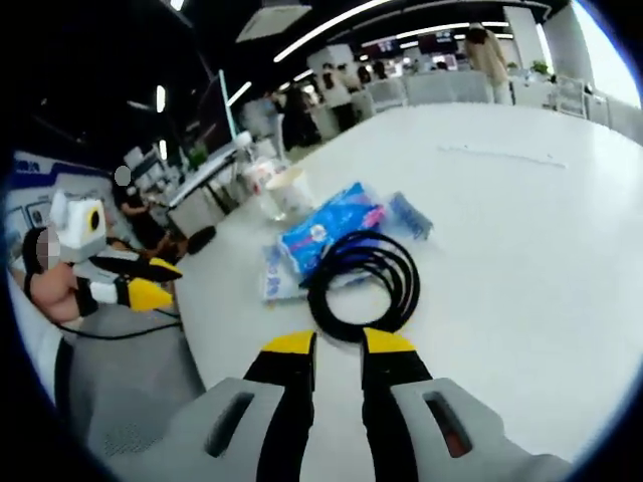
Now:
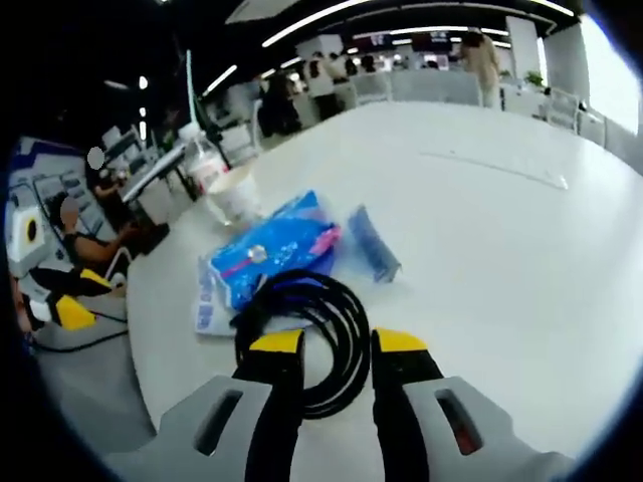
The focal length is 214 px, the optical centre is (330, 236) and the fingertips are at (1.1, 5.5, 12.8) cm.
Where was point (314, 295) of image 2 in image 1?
[372, 253]
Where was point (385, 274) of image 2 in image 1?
[421, 233]
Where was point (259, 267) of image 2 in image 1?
[320, 242]
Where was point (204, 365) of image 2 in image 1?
[273, 326]
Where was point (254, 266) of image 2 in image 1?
[315, 242]
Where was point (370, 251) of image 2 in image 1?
[408, 220]
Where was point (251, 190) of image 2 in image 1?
[304, 186]
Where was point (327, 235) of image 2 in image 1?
[373, 213]
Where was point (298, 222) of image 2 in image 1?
[348, 206]
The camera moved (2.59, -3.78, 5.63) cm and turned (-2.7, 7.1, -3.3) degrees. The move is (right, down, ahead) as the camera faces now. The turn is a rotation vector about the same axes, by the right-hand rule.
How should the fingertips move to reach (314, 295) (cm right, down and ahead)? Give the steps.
Match in image 1: (372, 253)
Lens distortion: small
Without the rotation = (372, 253) rotated by (2.7, -7.1, 3.3) degrees = (344, 244)
Disparity in y = 244 - 295 = -51 px
Pixels from centre = 244 - 236 = 8 px
Depth = (focal length * move down - pixels from centre * move ahead) / disparity = (214 * (-3.78) - 8 * 5.63) / (-51) = (-808.92 - 45.04) / (-51) = -853.96 / (-51) = 16.7 cm
Right of the camera ≈ -1.3 cm
Down from the camera ≈ 4.8 cm
Offset = (right, down, depth) - fingertips = (-1.3, 4.8, 16.7) - (1.1, 5.5, 12.8) = (-2.4, -0.7, 3.9) cm
Is that point where the fingertips would close? no
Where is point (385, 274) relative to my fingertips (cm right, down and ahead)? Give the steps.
Match in image 1: (421, 233)
Lens distortion: small
Without the rotation = (421, 233) rotated by (2.7, -7.1, 3.3) degrees = (392, 228)
Disparity in y = 228 - 274 = -46 px
Pixels from centre = 228 - 236 = -8 px
Depth = (focal length * move down - pixels from centre * move ahead) / disparity = (214 * (-3.78) - (-8) * 5.63) / (-46) = (-808.92 - (-45.04)) / (-46) = -763.88 / (-46) = 16.6 cm
Right of the camera ≈ 4.4 cm
Down from the camera ≈ 3.1 cm
Offset = (right, down, depth) - fingertips = (4.4, 3.1, 16.6) - (1.1, 5.5, 12.8) = (3.3, -2.4, 3.8) cm
Is that point where the fingertips would close? no
